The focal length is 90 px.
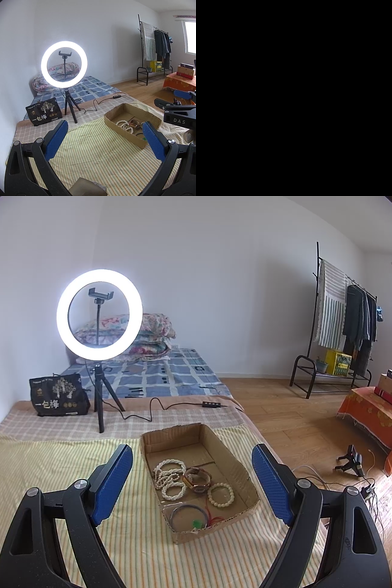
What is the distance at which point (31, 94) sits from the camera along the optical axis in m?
0.999

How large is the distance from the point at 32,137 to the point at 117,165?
48.2 cm

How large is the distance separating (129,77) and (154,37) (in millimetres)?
1281

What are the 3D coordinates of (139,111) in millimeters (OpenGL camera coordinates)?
(226, -73, -469)

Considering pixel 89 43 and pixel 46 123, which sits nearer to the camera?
pixel 46 123

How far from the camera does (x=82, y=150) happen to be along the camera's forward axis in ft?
1.141

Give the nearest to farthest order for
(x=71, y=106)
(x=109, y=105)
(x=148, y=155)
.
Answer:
(x=148, y=155) → (x=71, y=106) → (x=109, y=105)

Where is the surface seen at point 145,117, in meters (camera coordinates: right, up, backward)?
(0.253, -0.106, -0.444)

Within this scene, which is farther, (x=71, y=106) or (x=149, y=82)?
(x=149, y=82)

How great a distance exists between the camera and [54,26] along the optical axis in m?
1.186

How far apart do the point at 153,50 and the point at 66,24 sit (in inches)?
78.26

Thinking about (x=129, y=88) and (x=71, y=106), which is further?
(x=129, y=88)

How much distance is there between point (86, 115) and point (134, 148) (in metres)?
0.368

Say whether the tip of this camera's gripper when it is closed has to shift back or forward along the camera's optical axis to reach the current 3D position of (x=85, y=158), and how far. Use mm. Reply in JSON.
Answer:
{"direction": "forward", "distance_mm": 182}

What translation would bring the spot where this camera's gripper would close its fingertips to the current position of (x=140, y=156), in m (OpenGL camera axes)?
(0.151, -0.199, -0.151)

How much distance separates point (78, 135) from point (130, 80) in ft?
6.856

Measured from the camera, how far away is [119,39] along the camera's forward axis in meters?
1.750

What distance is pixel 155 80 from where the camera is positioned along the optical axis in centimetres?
204.1

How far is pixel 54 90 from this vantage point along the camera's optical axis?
1171mm

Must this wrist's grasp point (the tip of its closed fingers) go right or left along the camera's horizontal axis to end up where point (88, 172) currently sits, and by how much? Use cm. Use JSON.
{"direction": "left", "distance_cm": 5.0}

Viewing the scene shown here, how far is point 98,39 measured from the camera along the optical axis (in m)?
1.598

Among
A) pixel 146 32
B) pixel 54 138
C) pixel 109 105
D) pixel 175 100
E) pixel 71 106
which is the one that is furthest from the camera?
pixel 146 32

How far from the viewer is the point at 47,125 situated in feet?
1.718

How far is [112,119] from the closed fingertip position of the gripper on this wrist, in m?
0.396

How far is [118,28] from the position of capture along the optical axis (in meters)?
1.626

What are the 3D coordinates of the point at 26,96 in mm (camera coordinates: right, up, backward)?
(-812, 3, -816)

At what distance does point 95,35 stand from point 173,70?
2.610 metres
